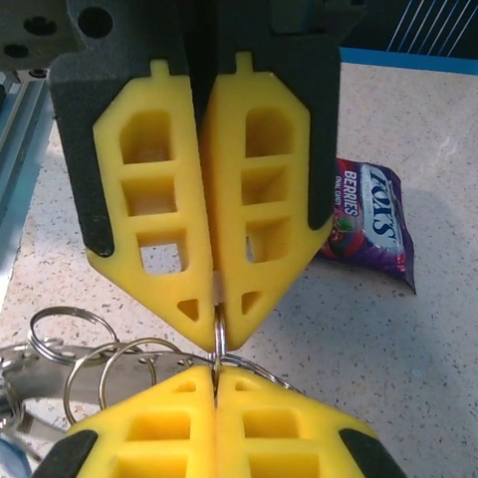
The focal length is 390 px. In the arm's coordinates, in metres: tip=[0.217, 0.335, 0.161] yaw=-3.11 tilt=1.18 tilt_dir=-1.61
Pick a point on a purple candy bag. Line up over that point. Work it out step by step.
Purple candy bag: pixel (368, 224)
Where the gripper would land: below the picture
Gap right in the picture ≈ 0.144 m
Gap up in the picture ≈ 0.180 m
Picture right, in the arm's axes = (cos(yaw), sin(yaw)) = (cos(-3.11), sin(-3.11)) = (-1.000, -0.032)
Picture up, in the arm's axes = (-sin(yaw), cos(yaw)) = (0.032, -1.000)
Move = gap right · picture right + gap up · picture up = 0.144 · (-1.000, -0.032) + 0.180 · (0.032, -1.000) = (-0.138, -0.185) m
Target = tip + move = (0.217, 0.335) + (-0.138, -0.185) = (0.079, 0.150) m
Distance to move = √((-0.138)² + (-0.185)²) = 0.231 m
Already lined up (within 0.02 m)? 0.231 ≥ 0.02, so no
